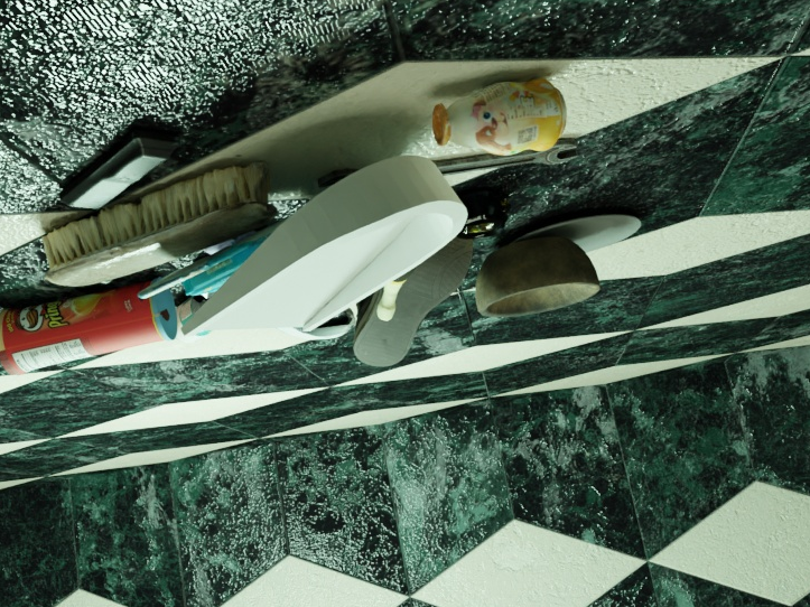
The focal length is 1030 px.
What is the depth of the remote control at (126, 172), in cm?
92.5
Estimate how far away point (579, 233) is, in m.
1.360
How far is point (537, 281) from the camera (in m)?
1.335
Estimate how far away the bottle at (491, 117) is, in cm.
88.2
